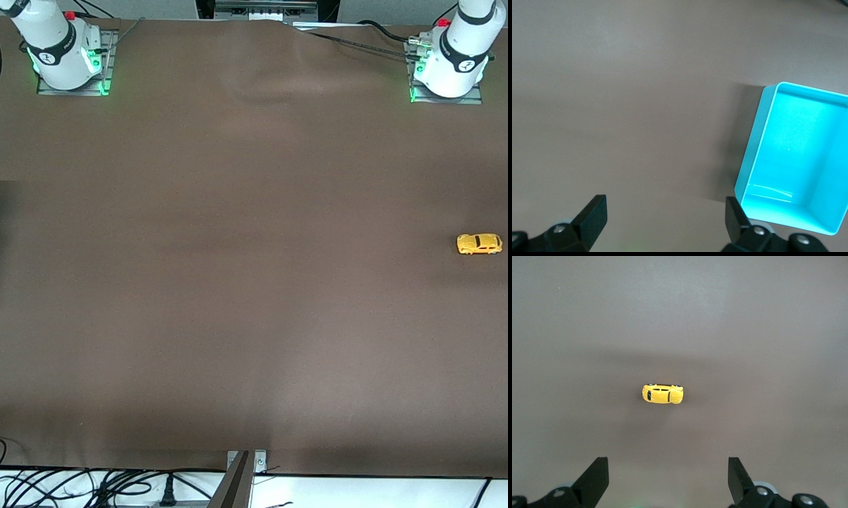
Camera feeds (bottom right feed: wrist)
Measured across, the car located at (663, 394) comes to 4.7 centimeters.
From the lens, the car located at (663, 394) is about 50.9 centimeters away.
The physical length of the car located at (663, 394) comes to roughly 10.7 centimeters.
